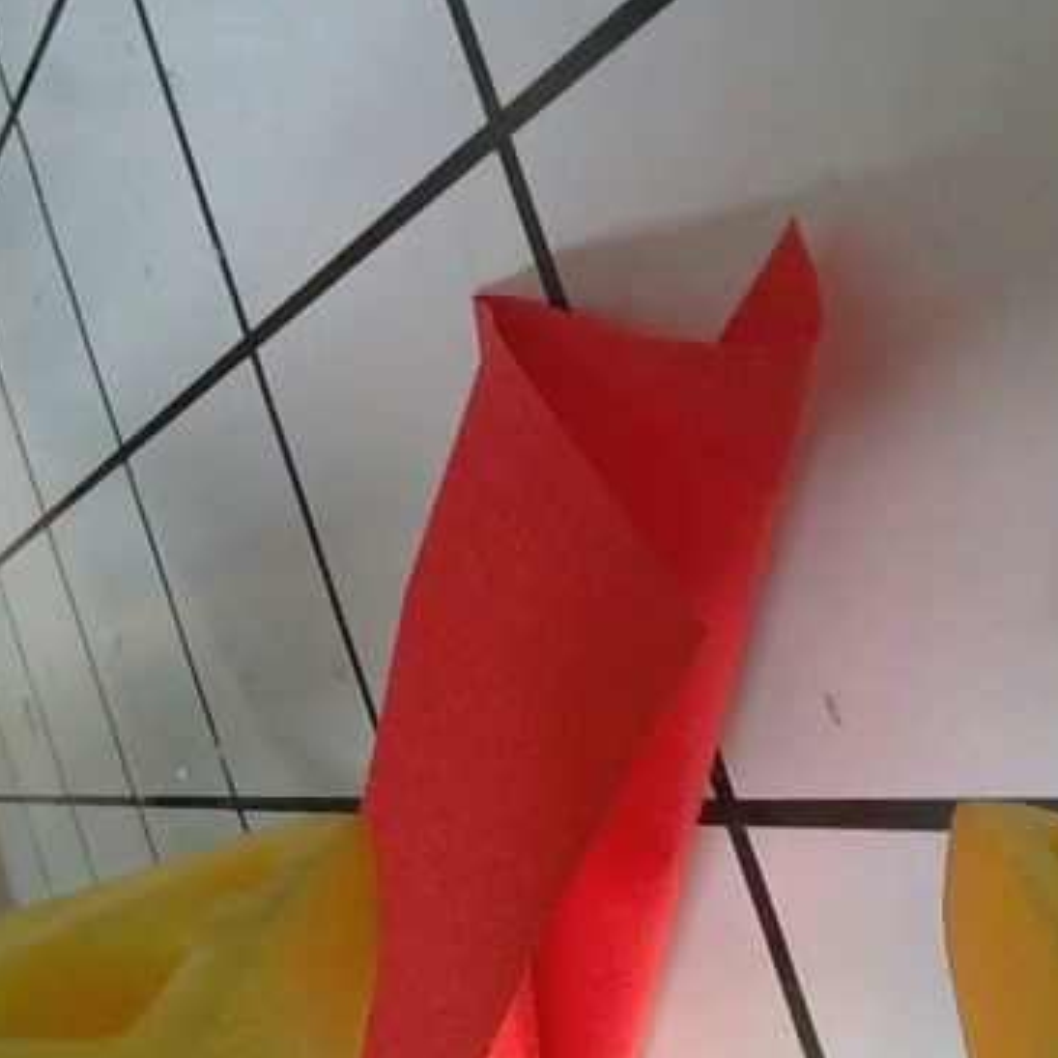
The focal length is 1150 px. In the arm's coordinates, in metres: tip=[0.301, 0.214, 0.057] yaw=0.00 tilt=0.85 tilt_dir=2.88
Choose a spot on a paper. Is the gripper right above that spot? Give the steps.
Paper: pixel (604, 697)
Spot straight below the gripper: (974, 684)
Gap right in the image ≈ -0.042 m
Gap up in the image ≈ -0.011 m
Image right, in the arm's axes = (cos(yaw), sin(yaw)) = (cos(0.00), sin(0.00)) = (1.000, 0.000)
Image up, in the arm's axes = (-sin(yaw), cos(yaw)) = (0.000, 1.000)
Move = gap right × image right + gap up × image up = -0.042 × (1.000, 0.000) + (-0.011) × (0.000, 1.000) = (-0.042, -0.011) m
Goal = tip + move = (0.301, 0.214) + (-0.042, -0.011) = (0.259, 0.203) m
Distance to move = √((-0.042)² + (-0.011)²) = 0.043 m
Lined up (within 0.02 m)? 0.043 ≥ 0.02, so no
